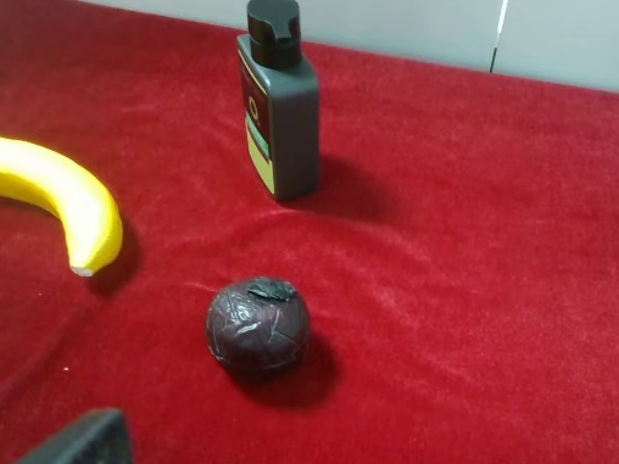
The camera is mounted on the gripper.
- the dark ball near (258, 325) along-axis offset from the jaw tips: 25 cm
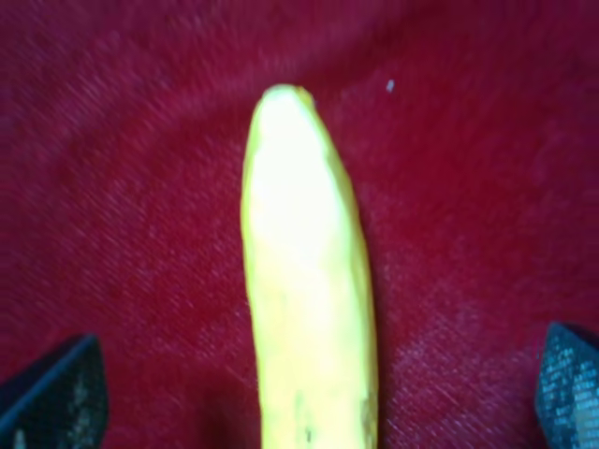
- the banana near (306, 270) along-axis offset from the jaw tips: 3 cm
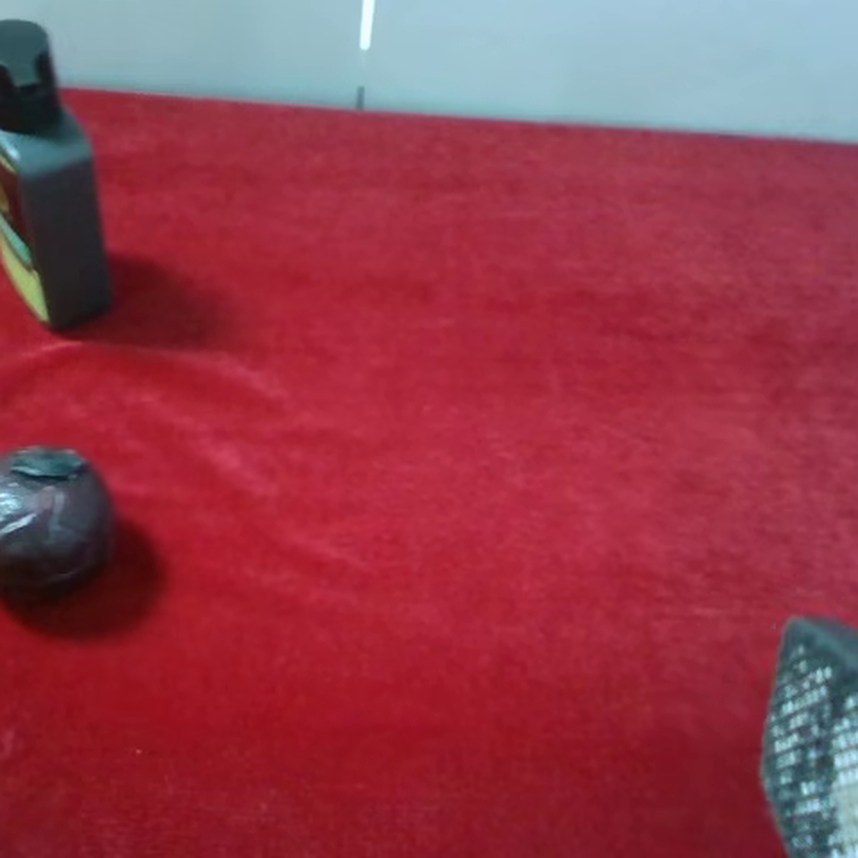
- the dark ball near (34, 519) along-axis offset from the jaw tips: 25 cm
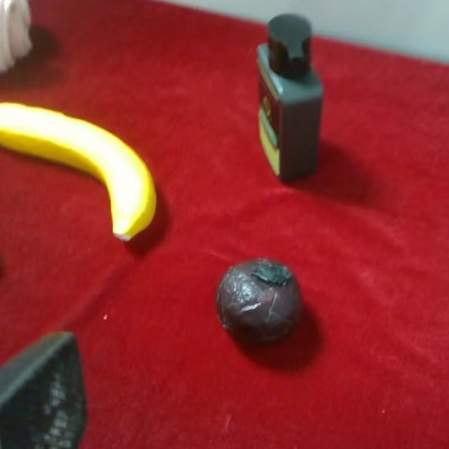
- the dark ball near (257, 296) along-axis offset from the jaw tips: 23 cm
